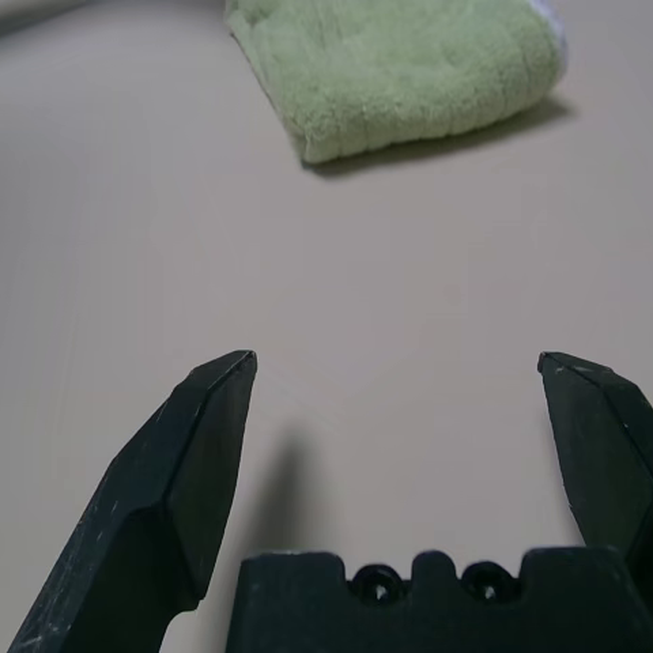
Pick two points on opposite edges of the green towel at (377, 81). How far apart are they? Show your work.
True span ≈ 13.1 cm
Endpoints: (260, 81), (555, 81)
Span in pixels = 555 - 260 = 295 px
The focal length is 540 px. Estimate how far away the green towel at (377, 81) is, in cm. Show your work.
Distance = focal length · true span / span in pixels = 540 · 13.1 / 295 = 24.0 cm
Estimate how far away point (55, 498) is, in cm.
12.4
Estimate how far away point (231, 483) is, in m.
0.107
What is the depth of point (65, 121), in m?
0.236
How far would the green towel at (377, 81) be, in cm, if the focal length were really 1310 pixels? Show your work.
Distance = focal length · true span / span in pixels = 1310 · 13.1 / 295 = 58.2 cm
